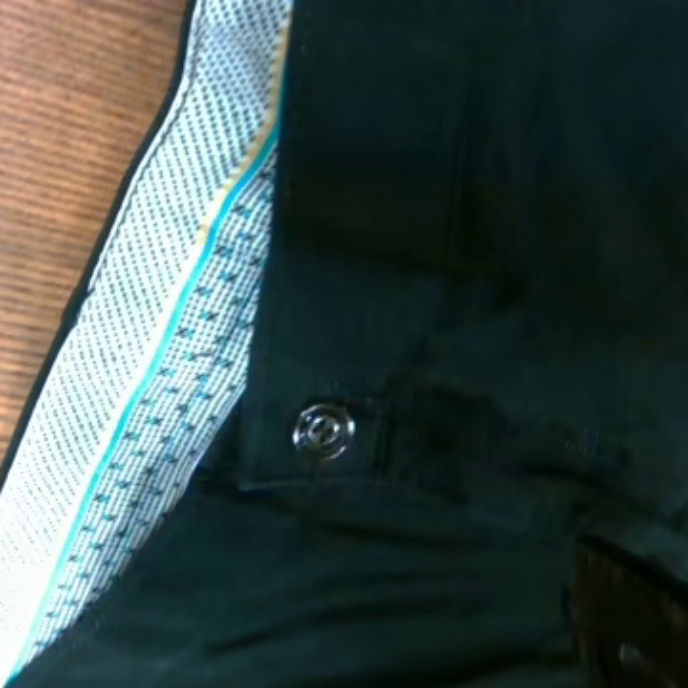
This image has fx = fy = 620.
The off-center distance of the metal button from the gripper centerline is 0.014 meters right.
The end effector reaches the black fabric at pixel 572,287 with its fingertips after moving 0.083 meters right, 0.012 meters up and 0.088 meters forward.
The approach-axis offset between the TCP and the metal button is 0.068 meters.
